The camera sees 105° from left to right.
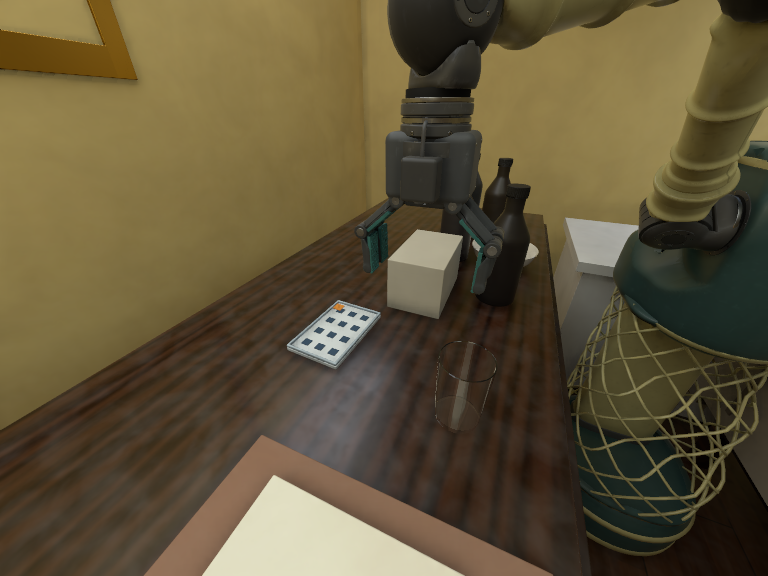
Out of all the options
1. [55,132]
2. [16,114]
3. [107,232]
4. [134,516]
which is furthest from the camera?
[107,232]

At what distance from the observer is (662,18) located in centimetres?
152.7

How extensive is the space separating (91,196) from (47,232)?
15.7 cm

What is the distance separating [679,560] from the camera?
109.9 centimetres

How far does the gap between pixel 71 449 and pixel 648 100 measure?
265.4 centimetres

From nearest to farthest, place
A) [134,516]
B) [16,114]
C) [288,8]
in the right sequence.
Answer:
[134,516]
[16,114]
[288,8]

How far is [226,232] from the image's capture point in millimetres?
1409

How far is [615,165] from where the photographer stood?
1.879m

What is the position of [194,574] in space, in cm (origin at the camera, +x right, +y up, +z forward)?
(-17.6, -26.6, 27.3)

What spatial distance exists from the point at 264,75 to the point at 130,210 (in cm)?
90.5

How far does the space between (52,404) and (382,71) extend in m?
2.493

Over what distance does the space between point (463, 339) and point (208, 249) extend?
1253 mm

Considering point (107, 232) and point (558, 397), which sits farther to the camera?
point (107, 232)

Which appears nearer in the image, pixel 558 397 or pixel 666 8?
pixel 558 397

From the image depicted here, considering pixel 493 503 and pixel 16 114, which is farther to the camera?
pixel 16 114

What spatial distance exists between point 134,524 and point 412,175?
1.519ft

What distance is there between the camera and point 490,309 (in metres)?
0.666

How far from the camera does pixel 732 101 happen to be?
0.455 meters

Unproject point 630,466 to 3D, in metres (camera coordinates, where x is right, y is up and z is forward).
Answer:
(0.985, -0.713, 1.176)

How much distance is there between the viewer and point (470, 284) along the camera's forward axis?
0.762 m

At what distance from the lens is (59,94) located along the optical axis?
0.823 meters

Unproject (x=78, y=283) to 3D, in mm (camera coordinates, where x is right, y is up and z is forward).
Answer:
(-980, 14, 945)

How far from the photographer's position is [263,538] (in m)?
0.280
